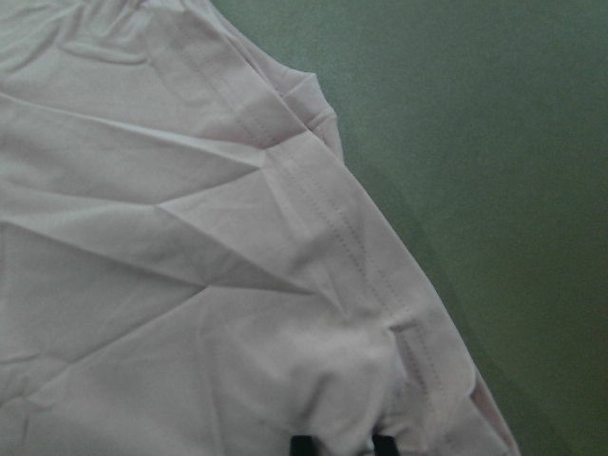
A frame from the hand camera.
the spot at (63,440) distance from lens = 157 millimeters.
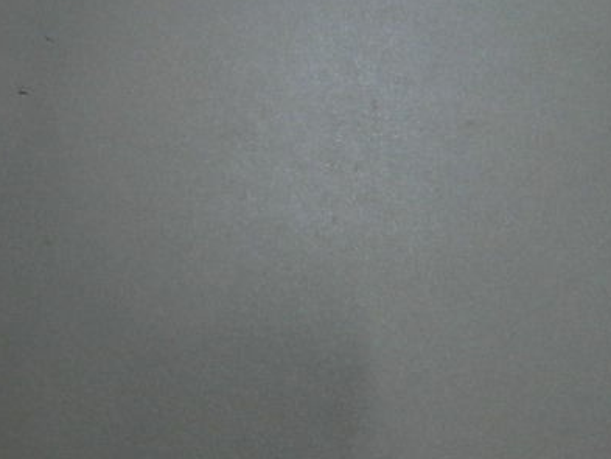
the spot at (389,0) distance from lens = 267 millimeters.
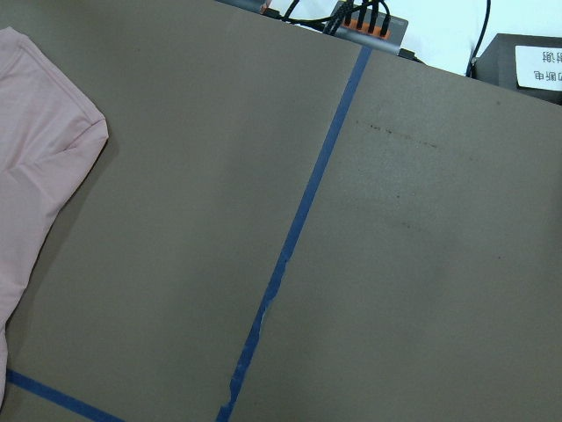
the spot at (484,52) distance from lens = 468 millimeters.
